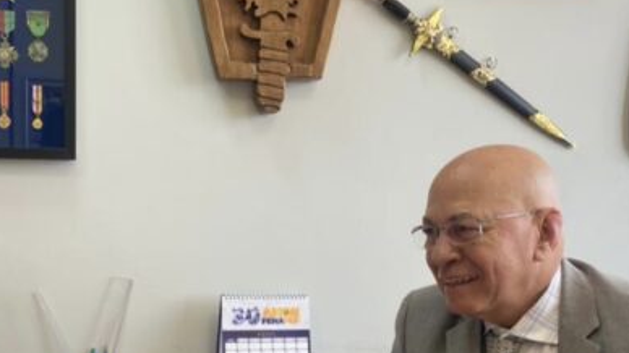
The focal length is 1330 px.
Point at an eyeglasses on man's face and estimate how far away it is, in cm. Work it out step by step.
Pixel: (461, 229)
Edge pixels: (412, 237), (532, 212)
Apparent size = √((532 - 412)² + (237 - 212)²) = 123 px
Physical size ≈ 15.2 cm
Distance from the camera = focal length · physical size / apparent size = 1330 · 15.2 / 123 = 164.4 cm
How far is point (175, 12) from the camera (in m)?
2.01
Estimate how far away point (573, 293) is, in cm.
167.3
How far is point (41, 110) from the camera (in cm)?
201.6
